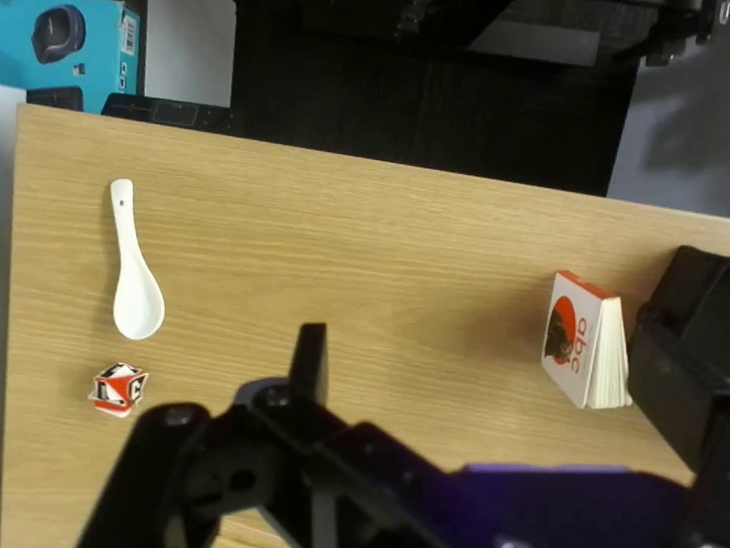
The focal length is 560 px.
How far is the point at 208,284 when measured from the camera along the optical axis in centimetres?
52.2

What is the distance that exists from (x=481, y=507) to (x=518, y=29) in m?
1.290

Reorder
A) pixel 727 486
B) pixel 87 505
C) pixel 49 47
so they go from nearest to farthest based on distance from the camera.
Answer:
pixel 727 486 < pixel 87 505 < pixel 49 47

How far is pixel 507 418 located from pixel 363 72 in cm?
95.4

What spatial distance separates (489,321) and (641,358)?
37.4 cm

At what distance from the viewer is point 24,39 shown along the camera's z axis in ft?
2.246

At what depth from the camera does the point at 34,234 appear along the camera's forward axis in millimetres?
516

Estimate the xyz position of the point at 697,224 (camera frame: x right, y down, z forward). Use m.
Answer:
(0.305, -0.046, 0.504)

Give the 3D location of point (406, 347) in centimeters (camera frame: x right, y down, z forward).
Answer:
(4.0, 7.0, 53.1)

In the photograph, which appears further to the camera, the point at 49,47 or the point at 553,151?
the point at 553,151

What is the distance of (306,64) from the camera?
127.0cm

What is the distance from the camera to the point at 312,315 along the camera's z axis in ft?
1.728

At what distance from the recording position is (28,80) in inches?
27.29

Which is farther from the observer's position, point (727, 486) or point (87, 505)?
point (87, 505)

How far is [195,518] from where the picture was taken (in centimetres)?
10.1

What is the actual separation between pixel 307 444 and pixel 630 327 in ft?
1.648

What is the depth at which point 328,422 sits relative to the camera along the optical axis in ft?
0.345

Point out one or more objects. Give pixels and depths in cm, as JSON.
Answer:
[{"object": "white spoon", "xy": [137, 289], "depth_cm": 51.5}]
